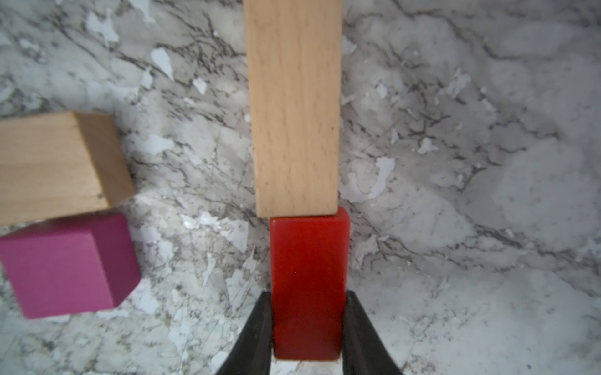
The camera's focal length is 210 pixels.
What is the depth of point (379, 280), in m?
0.102
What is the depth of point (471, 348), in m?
0.119
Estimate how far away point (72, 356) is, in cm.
9.5
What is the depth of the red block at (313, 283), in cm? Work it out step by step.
True size ≈ 2.8 cm
Opposite edges: (271, 285), (346, 283)
Apparent size = √((346 − 271)² + (285 − 283)²) = 75 px
Depth = focal length × true size / apparent size = 210 × 2.8 / 75 = 7.8 cm
